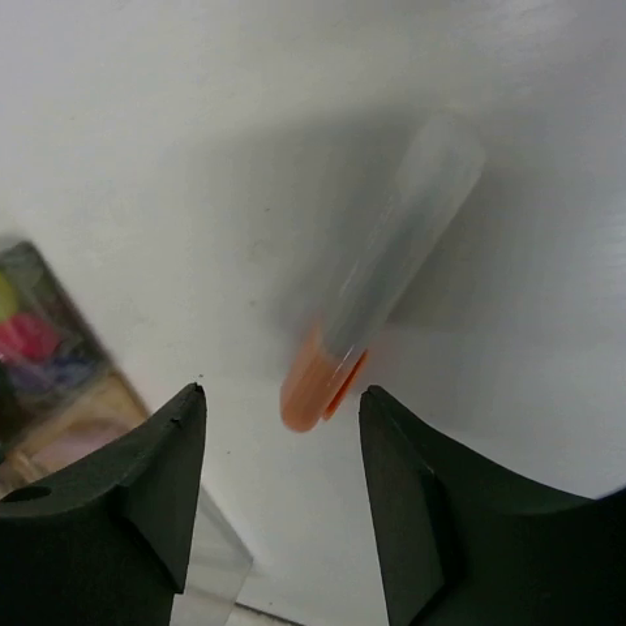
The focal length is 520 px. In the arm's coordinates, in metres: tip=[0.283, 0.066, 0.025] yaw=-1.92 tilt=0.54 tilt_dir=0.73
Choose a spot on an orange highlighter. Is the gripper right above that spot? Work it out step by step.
Orange highlighter: pixel (441, 168)
Where the gripper would land: (316, 350)
Error right in the image ≈ 0.028 m
Error up in the image ≈ 0.060 m
Image right, in the arm's axes = (cos(yaw), sin(yaw)) = (cos(-1.92), sin(-1.92)) = (-0.342, -0.940)
Image up, in the arm's axes = (-sin(yaw), cos(yaw)) = (0.940, -0.342)
Move = error right × image right + error up × image up = 0.028 × (-0.342, -0.940) + 0.060 × (0.940, -0.342) = (0.047, -0.047) m
Goal = tip + move = (0.283, 0.066) + (0.047, -0.047) = (0.330, 0.019) m
Distance to move = √(0.047² + (-0.047)²) = 0.066 m
Lined up (within 0.02 m)? 0.066 ≥ 0.02, so no
